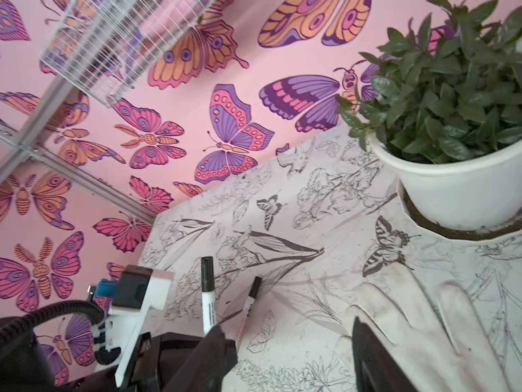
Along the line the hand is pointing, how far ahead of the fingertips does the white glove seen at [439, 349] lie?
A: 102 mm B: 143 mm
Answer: A
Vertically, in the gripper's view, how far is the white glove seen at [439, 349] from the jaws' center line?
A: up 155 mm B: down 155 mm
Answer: B
